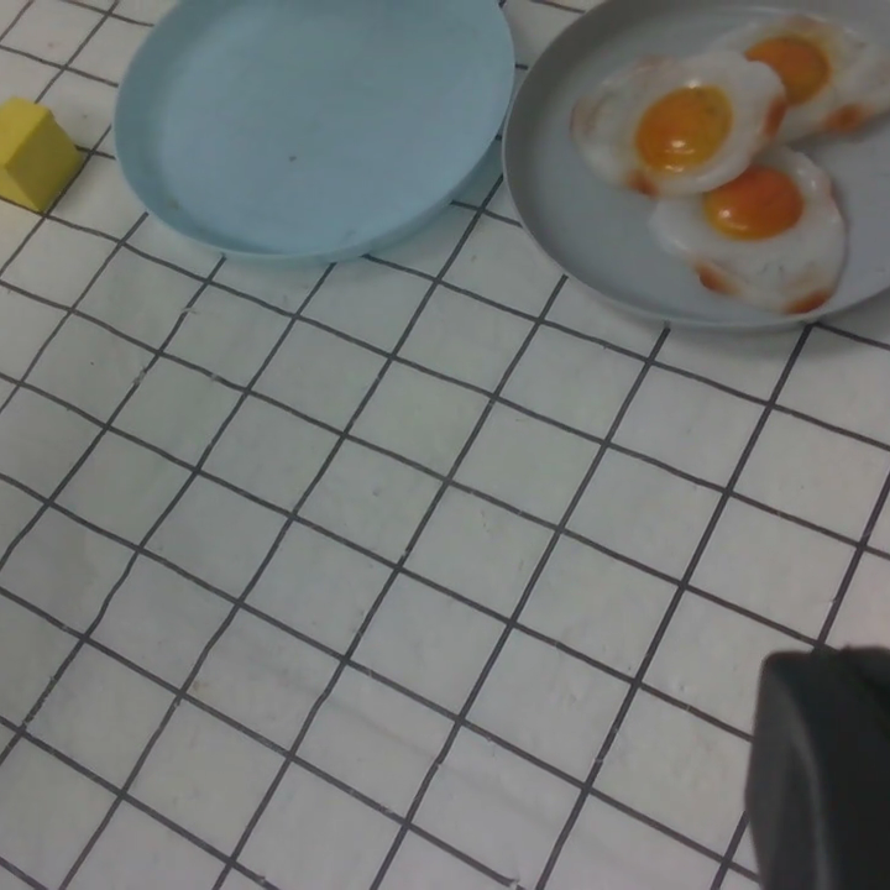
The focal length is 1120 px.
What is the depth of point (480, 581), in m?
0.41
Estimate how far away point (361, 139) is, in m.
0.52
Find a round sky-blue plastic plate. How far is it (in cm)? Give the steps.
Location: (315, 122)
Edge pixels: (113, 132), (501, 132)
Size in pixels = 501 − 113 = 388 px
Real size ≈ 18.3 cm
Distance = focal length × real size / size in pixels = 1120 × 18.3 / 388 = 52.8 cm
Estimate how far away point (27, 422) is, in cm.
48.4
